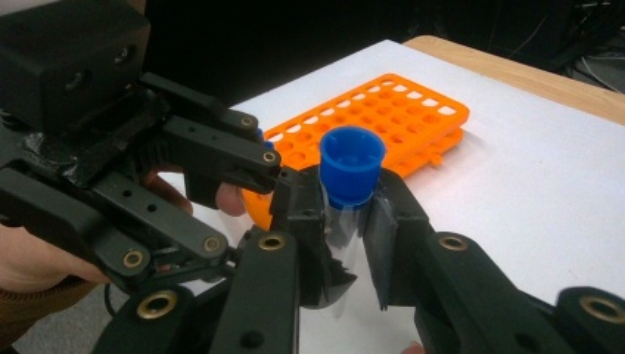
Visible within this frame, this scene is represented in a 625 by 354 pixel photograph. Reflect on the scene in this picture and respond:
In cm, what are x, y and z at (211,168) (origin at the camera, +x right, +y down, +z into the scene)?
(-4.5, -0.3, 14.4)

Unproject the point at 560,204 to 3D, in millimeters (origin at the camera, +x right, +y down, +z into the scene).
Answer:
(223, 25, 284)

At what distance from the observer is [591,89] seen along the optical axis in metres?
0.422

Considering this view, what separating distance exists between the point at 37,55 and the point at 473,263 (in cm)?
13.6

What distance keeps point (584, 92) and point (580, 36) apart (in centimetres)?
145.4

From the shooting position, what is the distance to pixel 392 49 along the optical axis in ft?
1.812

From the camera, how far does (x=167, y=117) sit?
139 mm

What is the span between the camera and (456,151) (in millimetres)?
352

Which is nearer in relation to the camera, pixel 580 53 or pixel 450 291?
pixel 450 291

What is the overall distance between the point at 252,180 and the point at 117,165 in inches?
2.15

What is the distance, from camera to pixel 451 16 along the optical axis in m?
1.419

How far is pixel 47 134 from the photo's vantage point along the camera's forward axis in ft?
0.375

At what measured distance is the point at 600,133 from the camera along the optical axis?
13.27 inches

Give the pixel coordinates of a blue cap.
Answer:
(351, 165)

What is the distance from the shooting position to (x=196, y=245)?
0.351 feet

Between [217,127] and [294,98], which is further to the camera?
[294,98]

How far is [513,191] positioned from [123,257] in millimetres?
323

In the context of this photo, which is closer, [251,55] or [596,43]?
[251,55]
